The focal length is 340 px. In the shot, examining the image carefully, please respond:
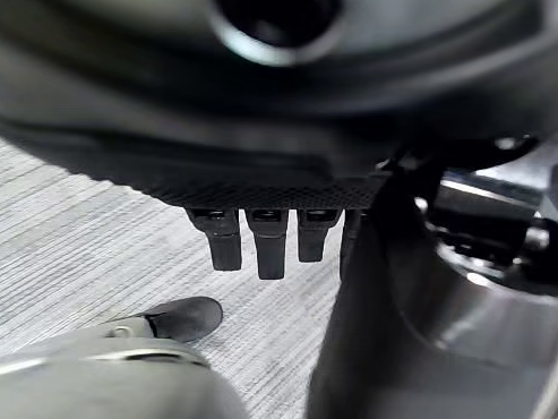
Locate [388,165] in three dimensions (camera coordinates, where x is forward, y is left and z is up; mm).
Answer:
(62, -20, 8)

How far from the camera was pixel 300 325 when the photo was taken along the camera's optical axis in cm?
65.5

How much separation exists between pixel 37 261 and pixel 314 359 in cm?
49.5

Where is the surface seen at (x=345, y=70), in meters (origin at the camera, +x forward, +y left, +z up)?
(0.050, -0.010, 0.019)

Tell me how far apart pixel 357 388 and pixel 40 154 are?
0.248ft

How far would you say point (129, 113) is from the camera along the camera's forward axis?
5.9 centimetres

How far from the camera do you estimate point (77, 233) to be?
1.922 ft

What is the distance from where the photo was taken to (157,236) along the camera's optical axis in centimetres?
61.9

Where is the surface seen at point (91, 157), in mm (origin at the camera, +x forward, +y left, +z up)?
(69, 35, 9)

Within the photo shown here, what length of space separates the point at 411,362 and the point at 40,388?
19.1cm

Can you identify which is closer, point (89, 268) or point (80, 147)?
point (80, 147)

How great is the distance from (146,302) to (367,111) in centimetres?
60.9

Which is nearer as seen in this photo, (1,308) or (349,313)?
(349,313)

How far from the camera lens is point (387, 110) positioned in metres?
0.052

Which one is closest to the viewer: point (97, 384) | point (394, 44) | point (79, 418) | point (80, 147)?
point (394, 44)

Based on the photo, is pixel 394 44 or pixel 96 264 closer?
pixel 394 44

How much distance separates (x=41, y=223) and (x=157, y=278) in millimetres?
190

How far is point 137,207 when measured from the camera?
621 millimetres

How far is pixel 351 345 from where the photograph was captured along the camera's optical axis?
6.3cm

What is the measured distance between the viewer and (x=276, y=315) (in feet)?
2.116

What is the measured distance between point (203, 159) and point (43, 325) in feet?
2.010

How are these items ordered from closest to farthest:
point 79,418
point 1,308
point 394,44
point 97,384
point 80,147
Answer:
point 394,44
point 80,147
point 79,418
point 97,384
point 1,308

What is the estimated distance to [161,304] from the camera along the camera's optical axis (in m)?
0.593
